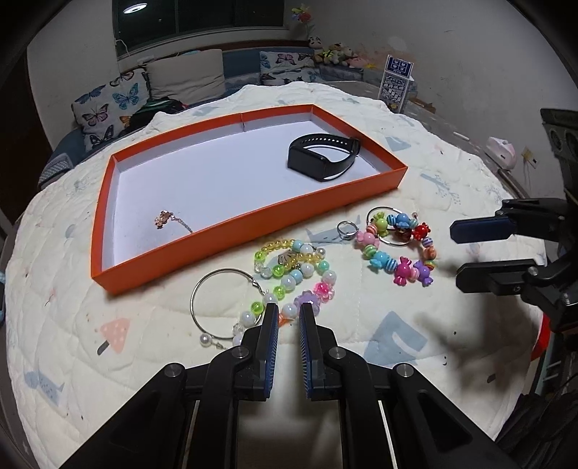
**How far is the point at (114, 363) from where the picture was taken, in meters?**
0.101 meters

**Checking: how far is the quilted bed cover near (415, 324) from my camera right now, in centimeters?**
13.1 centimeters

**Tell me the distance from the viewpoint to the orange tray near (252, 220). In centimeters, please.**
14.8 centimeters

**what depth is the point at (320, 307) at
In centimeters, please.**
13.9 centimeters

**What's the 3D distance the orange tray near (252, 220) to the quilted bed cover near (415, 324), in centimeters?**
13.5 centimeters

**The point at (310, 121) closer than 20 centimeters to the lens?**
No

